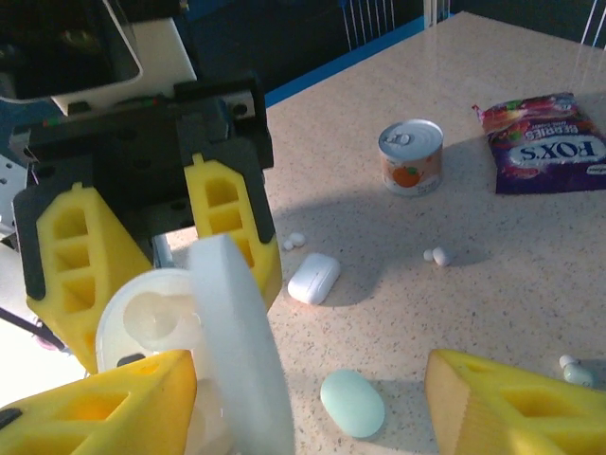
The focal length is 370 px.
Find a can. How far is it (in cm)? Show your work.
Position in the image: (412, 156)
Endpoints: (410, 119), (410, 195)
Size in the image = 195 - 119 = 76 px
Physical size ≈ 9.4 cm
Depth = focal length × physical size / size in the image = 370 × 9.4 / 76 = 45.8 cm
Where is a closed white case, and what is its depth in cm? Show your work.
Position in the image: (312, 277)
Endpoints: (300, 301), (327, 256)
Size in the image = √((327 - 300)² + (301 - 256)²) = 52 px
Physical size ≈ 5.8 cm
Depth = focal length × physical size / size in the image = 370 × 5.8 / 52 = 41.3 cm
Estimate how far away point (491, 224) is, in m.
0.40
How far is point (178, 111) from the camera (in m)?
0.14
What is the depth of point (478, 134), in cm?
50.4
